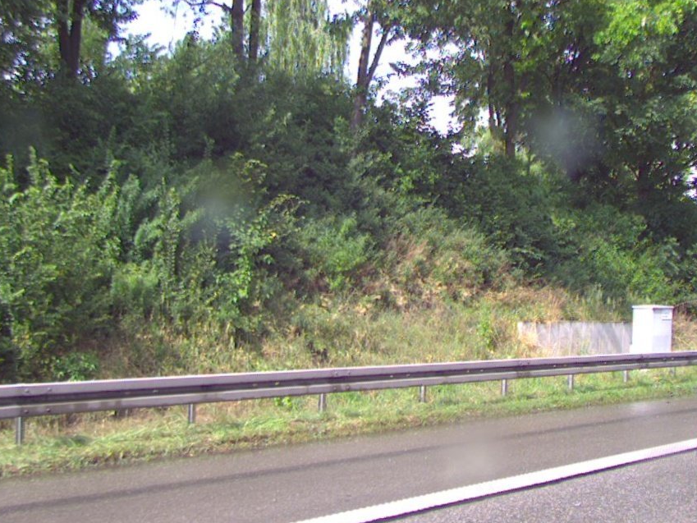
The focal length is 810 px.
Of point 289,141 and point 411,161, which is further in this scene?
point 411,161

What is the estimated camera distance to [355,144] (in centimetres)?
2034

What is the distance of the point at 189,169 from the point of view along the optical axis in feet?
47.8

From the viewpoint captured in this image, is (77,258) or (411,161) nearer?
(77,258)

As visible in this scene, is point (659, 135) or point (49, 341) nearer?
point (49, 341)

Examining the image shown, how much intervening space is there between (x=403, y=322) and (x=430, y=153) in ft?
22.2

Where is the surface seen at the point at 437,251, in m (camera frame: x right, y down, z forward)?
(2.19, -0.22, 20.59)

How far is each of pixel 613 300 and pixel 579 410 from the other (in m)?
11.2

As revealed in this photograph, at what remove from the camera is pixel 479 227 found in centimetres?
2183

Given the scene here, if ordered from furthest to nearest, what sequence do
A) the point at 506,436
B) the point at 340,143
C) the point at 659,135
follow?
the point at 659,135 → the point at 340,143 → the point at 506,436

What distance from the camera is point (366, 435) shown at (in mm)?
10188

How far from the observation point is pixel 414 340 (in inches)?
654

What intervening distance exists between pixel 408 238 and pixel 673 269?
9.93m

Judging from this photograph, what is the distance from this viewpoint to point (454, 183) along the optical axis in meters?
22.3

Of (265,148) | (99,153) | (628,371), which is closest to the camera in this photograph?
(99,153)

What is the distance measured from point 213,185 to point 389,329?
451cm

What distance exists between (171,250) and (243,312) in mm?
1603

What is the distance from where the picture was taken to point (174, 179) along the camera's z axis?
14273 millimetres

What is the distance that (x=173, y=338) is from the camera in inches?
504

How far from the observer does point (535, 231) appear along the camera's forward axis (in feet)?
74.1

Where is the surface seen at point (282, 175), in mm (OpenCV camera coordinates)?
(-1456, -1797, 17825)

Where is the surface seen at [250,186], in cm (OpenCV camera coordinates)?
(-203, -148, 1685)

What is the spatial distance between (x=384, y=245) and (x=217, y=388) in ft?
35.1
